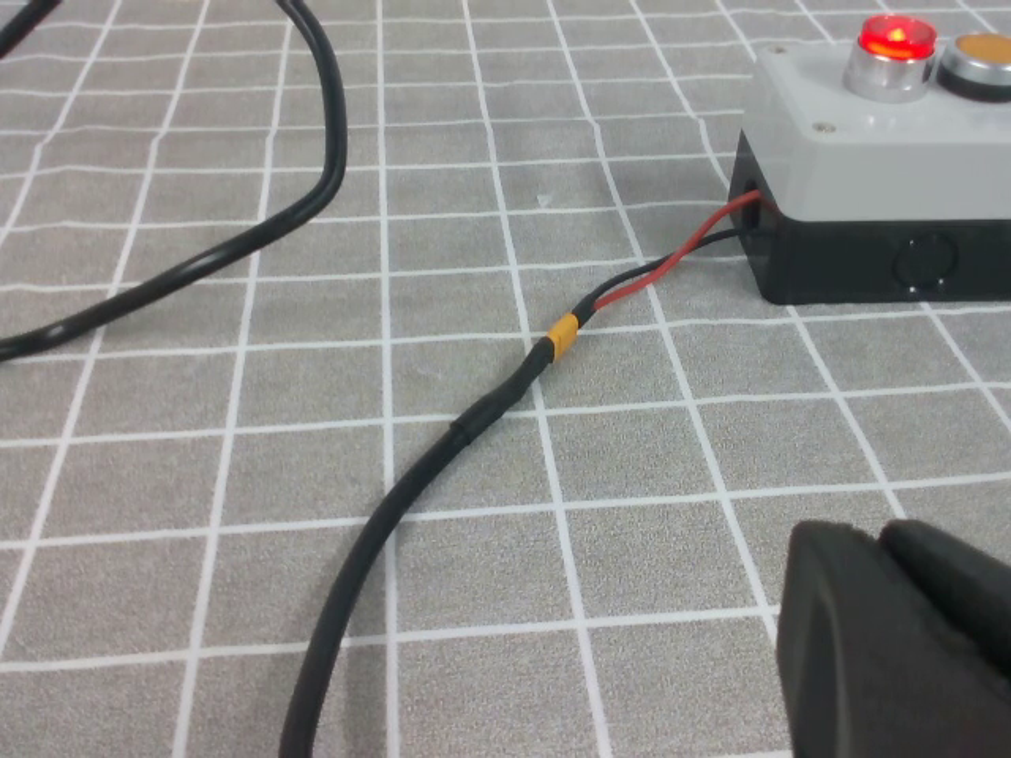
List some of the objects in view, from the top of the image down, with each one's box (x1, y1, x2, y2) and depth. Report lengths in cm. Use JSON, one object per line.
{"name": "black cable", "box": [0, 0, 348, 363], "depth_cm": 30.5}
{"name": "black cable", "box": [280, 229, 746, 758], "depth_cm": 22.1}

